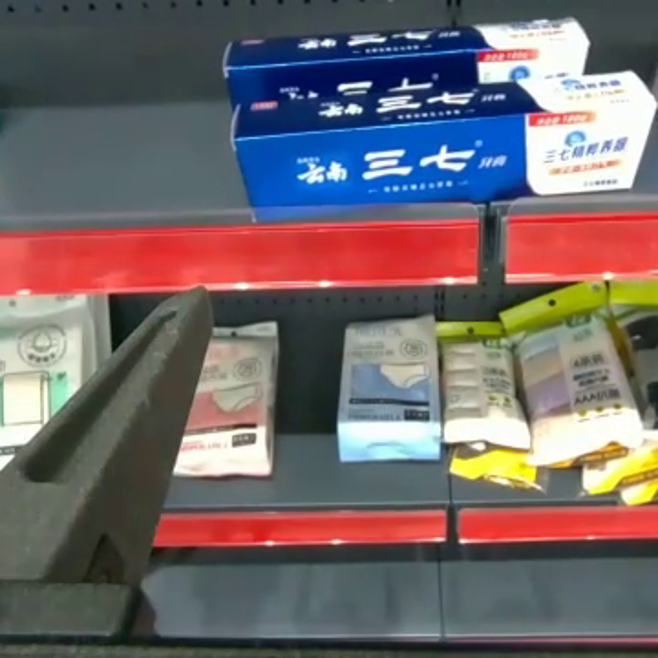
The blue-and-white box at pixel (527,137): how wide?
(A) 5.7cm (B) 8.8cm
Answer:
A
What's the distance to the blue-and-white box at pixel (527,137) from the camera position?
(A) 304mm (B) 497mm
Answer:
A
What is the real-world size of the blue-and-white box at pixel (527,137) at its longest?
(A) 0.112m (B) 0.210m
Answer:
B
